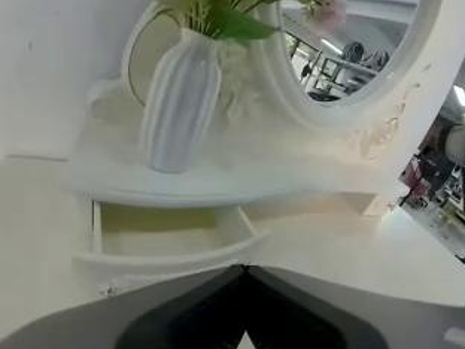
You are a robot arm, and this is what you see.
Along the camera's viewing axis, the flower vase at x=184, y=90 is 17.0 cm out.
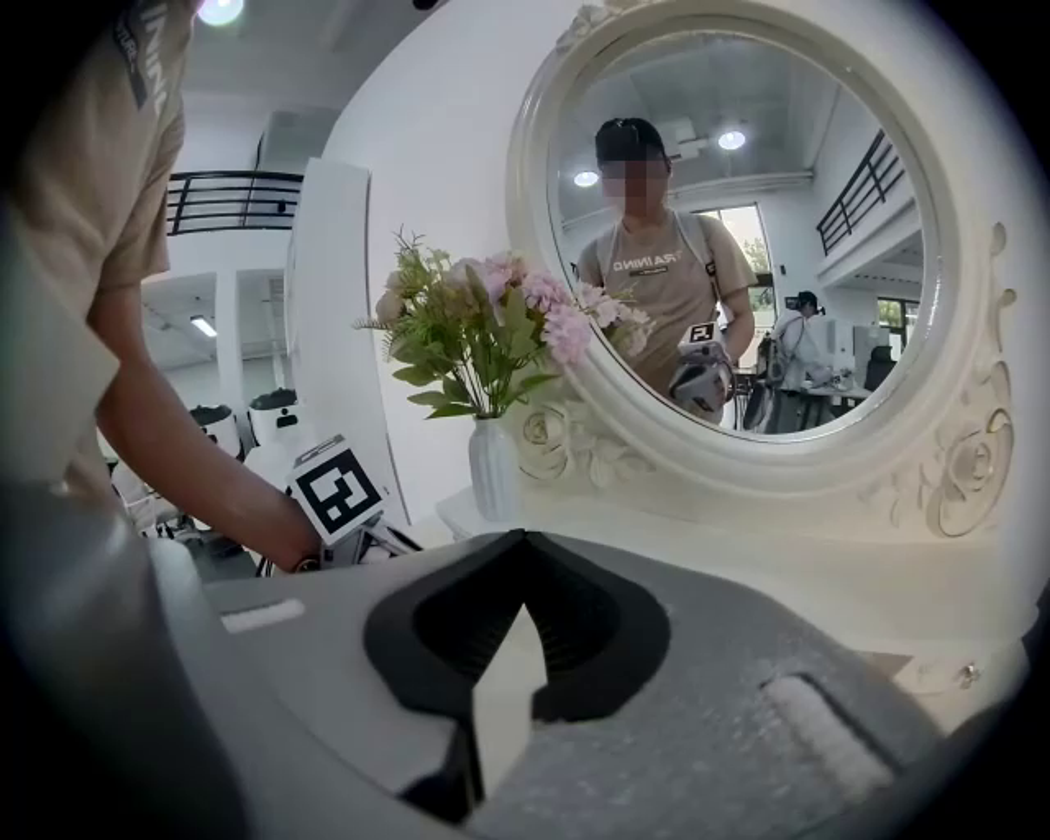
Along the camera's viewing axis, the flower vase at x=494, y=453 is 26.8 cm out.
